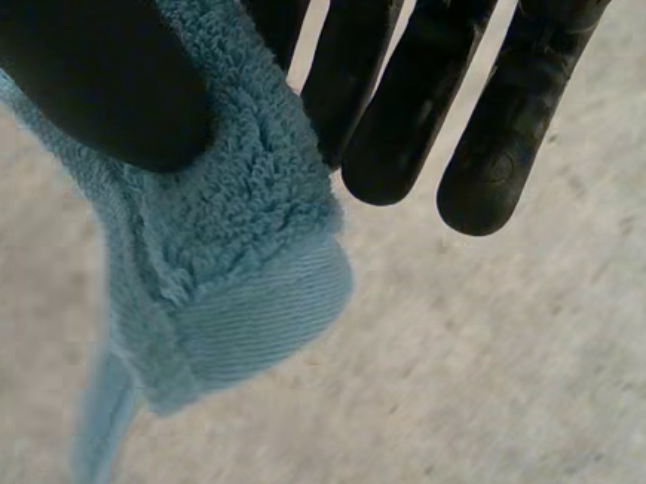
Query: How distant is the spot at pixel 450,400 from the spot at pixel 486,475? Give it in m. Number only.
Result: 0.063
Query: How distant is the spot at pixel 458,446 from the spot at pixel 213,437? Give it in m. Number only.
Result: 0.184
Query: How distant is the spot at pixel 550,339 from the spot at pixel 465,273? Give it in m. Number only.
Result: 0.084
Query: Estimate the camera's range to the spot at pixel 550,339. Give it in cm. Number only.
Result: 46.3
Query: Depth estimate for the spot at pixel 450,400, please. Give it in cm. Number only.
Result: 45.2
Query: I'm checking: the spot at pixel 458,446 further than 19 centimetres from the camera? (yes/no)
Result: yes
